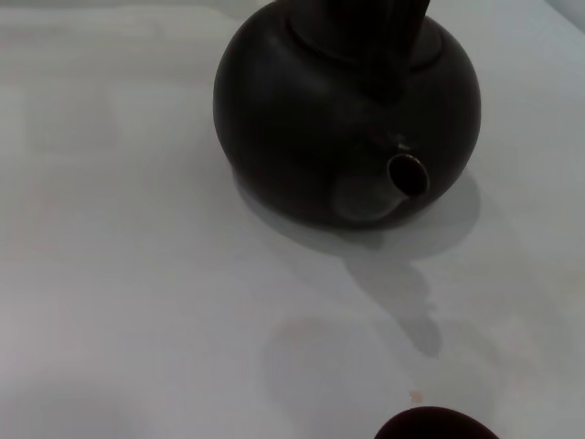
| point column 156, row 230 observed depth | 255 millimeters. |
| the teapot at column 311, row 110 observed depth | 216 millimeters. |
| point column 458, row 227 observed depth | 283 millimeters. |
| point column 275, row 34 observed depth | 230 millimeters. |
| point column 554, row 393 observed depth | 223 millimeters. |
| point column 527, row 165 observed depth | 328 millimeters. |
